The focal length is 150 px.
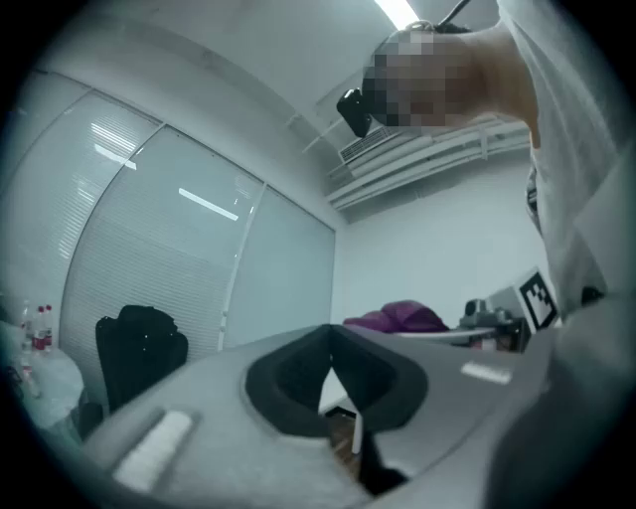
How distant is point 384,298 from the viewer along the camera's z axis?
146.7cm

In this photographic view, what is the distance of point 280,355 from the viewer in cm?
6.3

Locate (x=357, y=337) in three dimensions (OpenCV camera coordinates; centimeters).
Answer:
(2.4, 5.6, 9.0)

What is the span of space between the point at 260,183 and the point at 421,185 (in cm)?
197.1

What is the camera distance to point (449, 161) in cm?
113.9

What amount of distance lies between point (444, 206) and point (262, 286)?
2.057 metres

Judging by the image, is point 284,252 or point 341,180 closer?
point 284,252

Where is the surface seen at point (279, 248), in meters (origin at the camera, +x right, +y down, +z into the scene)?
(-0.394, -0.047, 1.380)

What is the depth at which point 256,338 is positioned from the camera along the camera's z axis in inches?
41.12

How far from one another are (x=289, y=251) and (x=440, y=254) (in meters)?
1.498

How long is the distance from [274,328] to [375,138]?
2.173 m

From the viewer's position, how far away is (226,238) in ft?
3.410

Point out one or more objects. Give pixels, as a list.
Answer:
- chair (138, 352)

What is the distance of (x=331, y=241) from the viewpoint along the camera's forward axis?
195.9 cm

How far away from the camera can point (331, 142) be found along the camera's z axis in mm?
1822

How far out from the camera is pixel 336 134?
166.1cm

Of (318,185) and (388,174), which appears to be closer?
(388,174)

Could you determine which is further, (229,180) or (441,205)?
(441,205)
